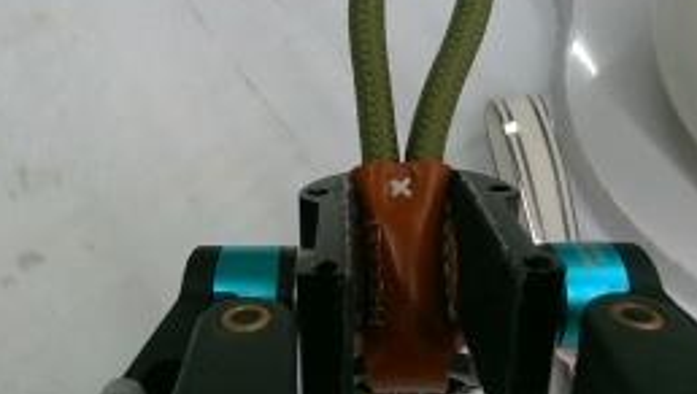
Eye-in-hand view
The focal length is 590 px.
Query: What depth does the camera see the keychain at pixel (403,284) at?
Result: Around 0.091 meters.
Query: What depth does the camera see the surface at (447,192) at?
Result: Around 0.096 meters.
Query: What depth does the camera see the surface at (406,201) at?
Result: Around 0.093 meters.
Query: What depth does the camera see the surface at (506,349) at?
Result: Around 0.076 meters.
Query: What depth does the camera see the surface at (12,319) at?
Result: Around 0.192 meters.
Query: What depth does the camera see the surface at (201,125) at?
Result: Around 0.219 meters.
